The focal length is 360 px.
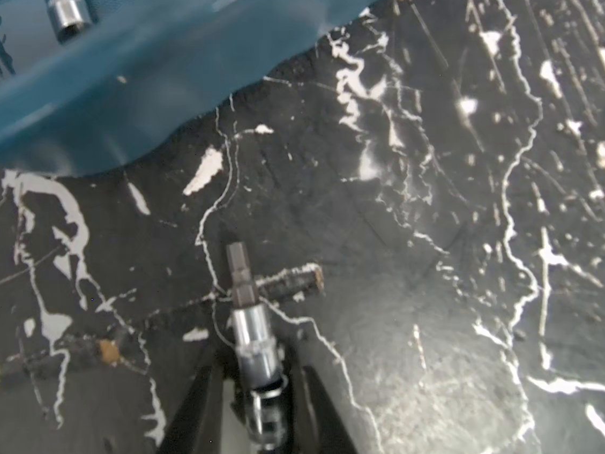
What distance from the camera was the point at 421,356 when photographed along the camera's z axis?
0.350 ft

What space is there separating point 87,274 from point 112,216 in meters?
0.016

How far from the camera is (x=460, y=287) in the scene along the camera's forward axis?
10.8 cm

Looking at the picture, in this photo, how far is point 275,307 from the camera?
101 millimetres

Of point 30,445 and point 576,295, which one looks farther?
point 576,295

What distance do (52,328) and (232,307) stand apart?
0.160 feet

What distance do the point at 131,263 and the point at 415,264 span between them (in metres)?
0.079

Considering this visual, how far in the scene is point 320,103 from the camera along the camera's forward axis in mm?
104

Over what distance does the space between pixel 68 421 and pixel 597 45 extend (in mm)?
183

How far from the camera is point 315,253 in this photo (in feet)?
0.338

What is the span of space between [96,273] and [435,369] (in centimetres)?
9.6

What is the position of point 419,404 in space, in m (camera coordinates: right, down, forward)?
(0.030, 0.044, 0.106)

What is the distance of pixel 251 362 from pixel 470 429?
62 mm

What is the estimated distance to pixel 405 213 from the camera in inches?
4.19

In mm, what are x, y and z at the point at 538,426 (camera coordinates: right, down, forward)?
(62, 49, 111)

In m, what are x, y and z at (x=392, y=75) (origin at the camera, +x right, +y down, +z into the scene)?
(0.026, -0.043, 0.107)

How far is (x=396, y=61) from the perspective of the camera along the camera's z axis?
0.352ft

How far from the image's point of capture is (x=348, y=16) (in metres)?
0.099

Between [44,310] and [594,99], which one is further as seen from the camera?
[594,99]

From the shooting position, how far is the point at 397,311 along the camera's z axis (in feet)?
0.347
